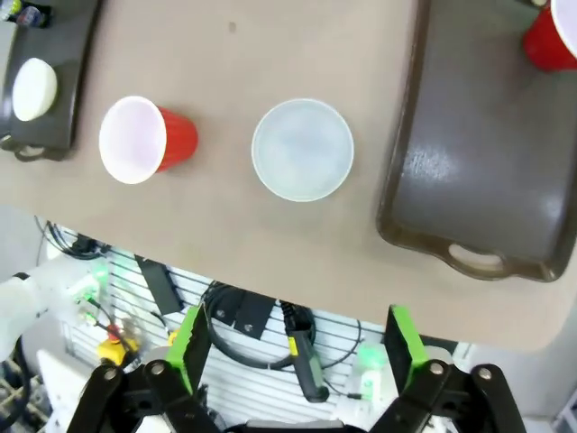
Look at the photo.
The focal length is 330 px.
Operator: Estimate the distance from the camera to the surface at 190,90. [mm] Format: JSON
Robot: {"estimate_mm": 407}
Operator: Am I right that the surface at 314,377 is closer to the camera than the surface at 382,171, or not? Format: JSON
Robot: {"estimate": false}
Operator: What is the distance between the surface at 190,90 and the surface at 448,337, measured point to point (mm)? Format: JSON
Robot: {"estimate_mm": 500}
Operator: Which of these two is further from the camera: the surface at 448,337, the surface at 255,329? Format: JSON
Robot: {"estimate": "surface at 255,329"}
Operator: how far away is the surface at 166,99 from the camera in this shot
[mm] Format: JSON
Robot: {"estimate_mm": 417}
